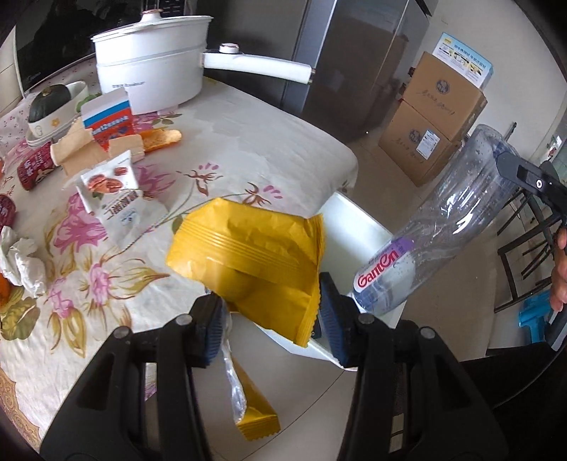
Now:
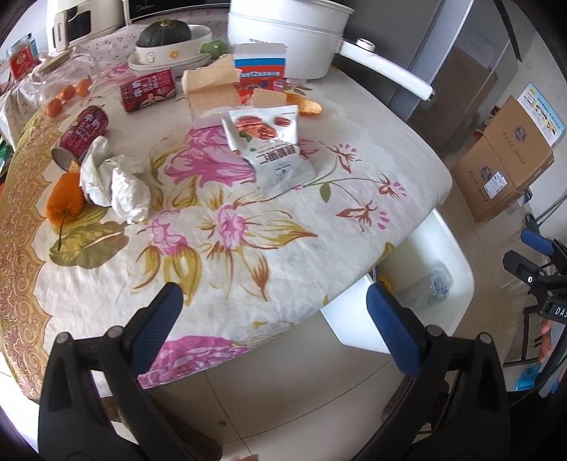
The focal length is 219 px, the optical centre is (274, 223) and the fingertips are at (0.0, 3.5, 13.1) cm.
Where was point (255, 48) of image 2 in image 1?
[99, 102]
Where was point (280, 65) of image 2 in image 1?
[125, 108]
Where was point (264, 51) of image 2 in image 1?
[107, 101]
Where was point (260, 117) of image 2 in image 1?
[103, 174]
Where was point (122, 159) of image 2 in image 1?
[20, 243]
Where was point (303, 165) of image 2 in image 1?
[150, 206]
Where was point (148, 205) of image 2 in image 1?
[43, 279]
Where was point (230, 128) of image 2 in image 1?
[83, 192]
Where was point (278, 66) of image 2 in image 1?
[123, 111]
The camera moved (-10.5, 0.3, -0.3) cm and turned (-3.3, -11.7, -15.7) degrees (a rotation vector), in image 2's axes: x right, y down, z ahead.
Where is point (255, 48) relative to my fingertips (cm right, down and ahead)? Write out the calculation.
Match in image 1: (99, 102)
Lens distortion: too large to triangulate
Depth ≈ 19.5 cm
Right of the camera ≈ -2.2 cm
Down from the camera ≈ -20.6 cm
From the fingertips = (right, down, depth) - fingertips = (-2.2, -20.6, 19.5) - (0.0, 3.5, 13.1) = (-2.2, -24.1, 6.4) cm
If I closed now, would that point be between the fingertips? no
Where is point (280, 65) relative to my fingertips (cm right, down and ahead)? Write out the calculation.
Match in image 1: (125, 108)
Lens distortion: too large to triangulate
Depth ≈ 22.3 cm
Right of the camera ≈ 0.8 cm
Down from the camera ≈ -20.0 cm
From the fingertips = (right, down, depth) - fingertips = (0.8, -20.0, 22.3) - (0.0, 3.5, 13.1) = (0.8, -23.5, 9.2) cm
If I closed now, would that point be between the fingertips? no
